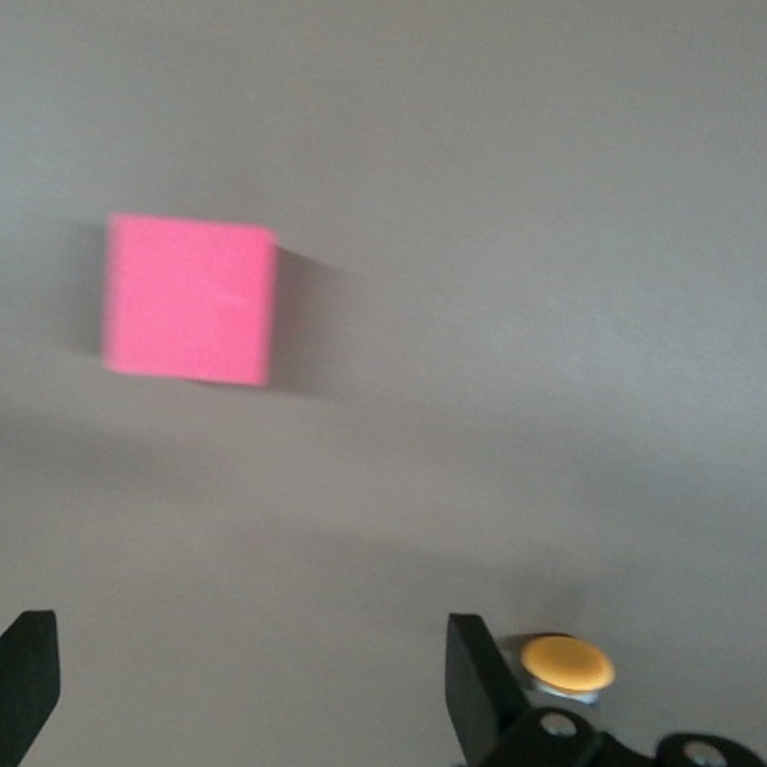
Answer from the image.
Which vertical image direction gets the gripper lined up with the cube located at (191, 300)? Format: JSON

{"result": "up"}

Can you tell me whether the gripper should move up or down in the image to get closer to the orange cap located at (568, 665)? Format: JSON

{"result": "down"}

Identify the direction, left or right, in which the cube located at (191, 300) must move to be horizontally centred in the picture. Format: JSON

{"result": "right"}

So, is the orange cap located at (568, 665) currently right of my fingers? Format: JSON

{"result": true}

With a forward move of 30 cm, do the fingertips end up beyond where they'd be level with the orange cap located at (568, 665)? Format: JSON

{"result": true}

